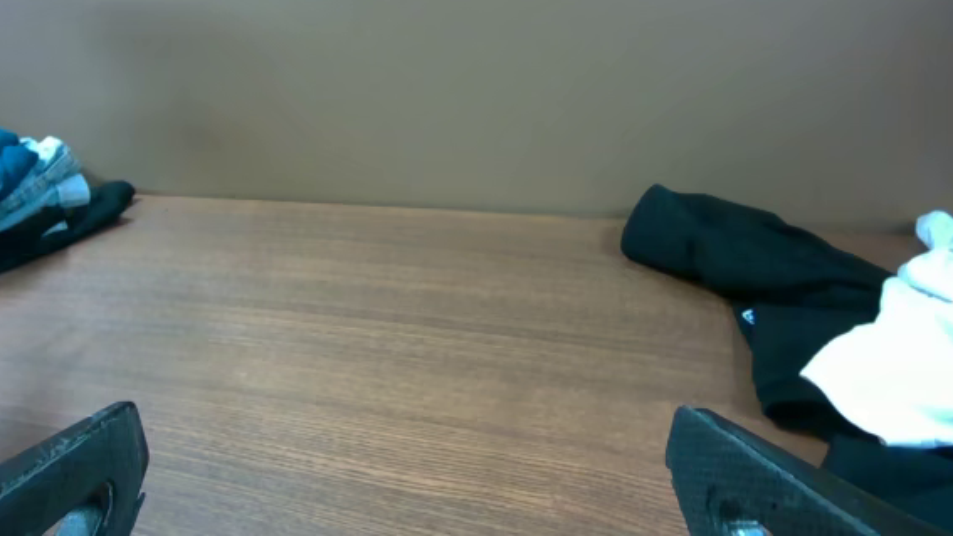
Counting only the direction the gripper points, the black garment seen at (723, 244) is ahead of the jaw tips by 0.33 m.
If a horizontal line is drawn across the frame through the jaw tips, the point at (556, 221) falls above it.
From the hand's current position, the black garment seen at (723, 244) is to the right.
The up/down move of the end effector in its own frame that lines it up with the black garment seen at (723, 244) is 0.12 m down.
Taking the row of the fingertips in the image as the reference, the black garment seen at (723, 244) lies above it.
